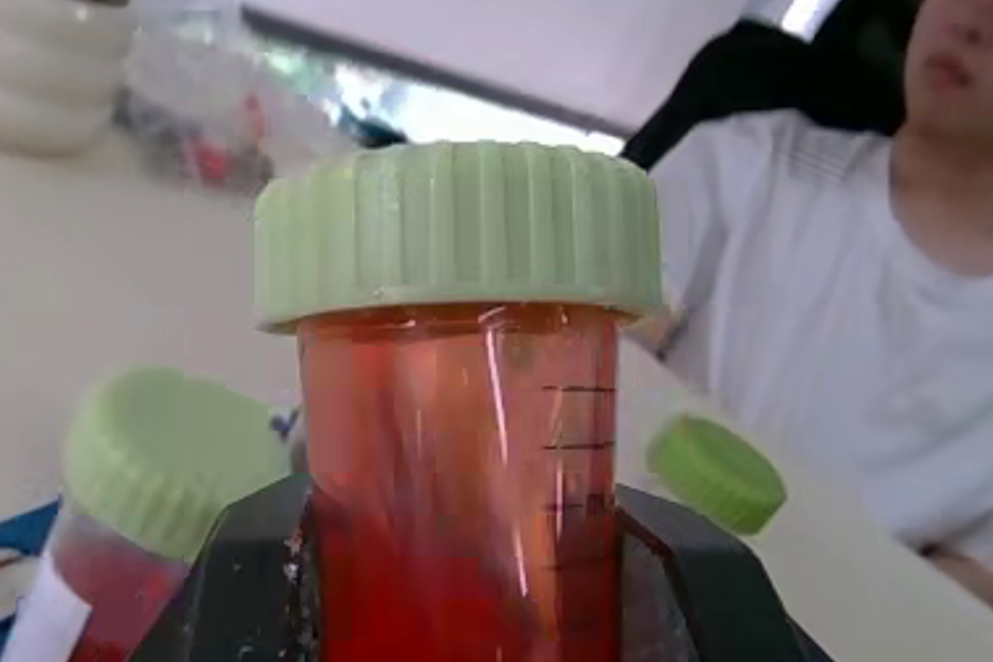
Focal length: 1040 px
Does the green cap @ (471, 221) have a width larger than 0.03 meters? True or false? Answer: False.
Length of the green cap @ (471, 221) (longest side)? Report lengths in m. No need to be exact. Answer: The physical length of the green cap @ (471, 221) comes to roughly 0.03 meters.
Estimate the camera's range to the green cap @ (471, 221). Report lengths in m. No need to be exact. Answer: By my estimate, the green cap @ (471, 221) is 0.08 meters from the camera.
